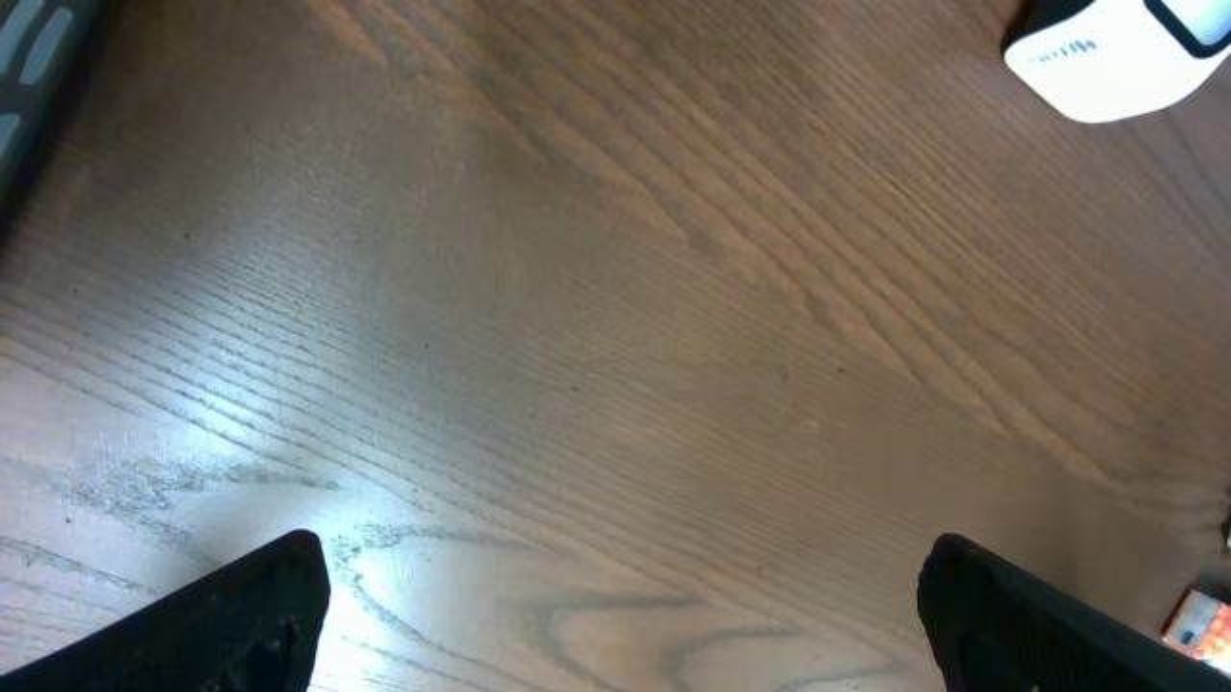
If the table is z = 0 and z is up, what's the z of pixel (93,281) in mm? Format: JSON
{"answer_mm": 0}
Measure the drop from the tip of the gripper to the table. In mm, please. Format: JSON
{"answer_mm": 219}
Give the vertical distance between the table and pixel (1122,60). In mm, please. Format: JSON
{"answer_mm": 49}
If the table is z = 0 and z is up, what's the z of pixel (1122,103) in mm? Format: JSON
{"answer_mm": 33}
